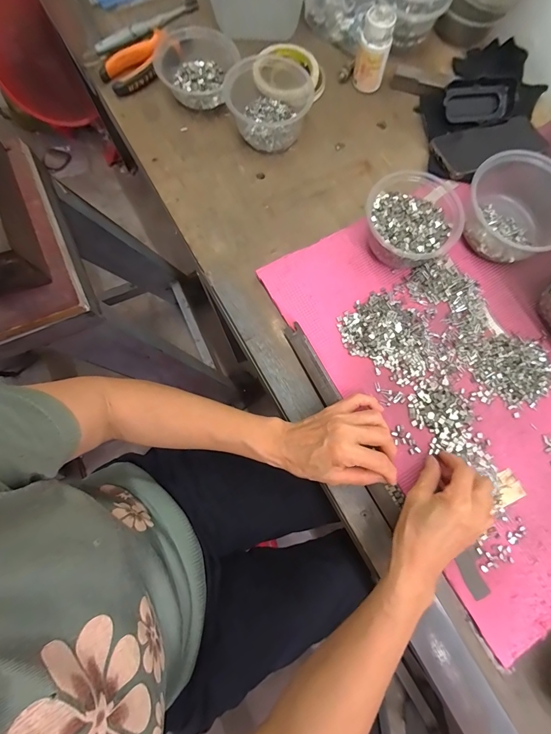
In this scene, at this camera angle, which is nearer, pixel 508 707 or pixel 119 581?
pixel 119 581

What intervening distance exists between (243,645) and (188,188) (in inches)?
25.88

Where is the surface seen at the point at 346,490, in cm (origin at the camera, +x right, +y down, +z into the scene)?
(8.6, 14.7, 38.6)

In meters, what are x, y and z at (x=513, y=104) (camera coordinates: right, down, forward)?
(0.359, -0.391, 0.500)

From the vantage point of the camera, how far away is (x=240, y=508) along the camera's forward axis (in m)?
0.510

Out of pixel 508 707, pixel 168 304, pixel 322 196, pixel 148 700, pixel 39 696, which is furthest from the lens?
pixel 168 304

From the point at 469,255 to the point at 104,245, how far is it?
2.347ft

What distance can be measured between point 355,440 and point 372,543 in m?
0.139

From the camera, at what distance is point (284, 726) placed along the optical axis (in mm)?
281

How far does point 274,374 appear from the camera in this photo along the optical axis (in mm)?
421

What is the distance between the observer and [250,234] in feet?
1.540

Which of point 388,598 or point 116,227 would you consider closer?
point 388,598

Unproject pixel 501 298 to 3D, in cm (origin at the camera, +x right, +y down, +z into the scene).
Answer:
(30.2, -9.0, 43.3)

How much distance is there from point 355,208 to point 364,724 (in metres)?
0.572

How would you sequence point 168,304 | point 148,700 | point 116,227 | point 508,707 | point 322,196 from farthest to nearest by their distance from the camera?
point 168,304 > point 116,227 > point 322,196 > point 508,707 > point 148,700

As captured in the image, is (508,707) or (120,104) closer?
(508,707)

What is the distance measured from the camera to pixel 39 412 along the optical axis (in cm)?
29.5

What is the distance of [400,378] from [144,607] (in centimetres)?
35.7

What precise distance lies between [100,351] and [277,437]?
1.349 ft

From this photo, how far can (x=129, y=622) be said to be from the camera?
0.281m

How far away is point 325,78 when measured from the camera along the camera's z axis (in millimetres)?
525

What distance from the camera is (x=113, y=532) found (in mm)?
301

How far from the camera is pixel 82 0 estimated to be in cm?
57.1
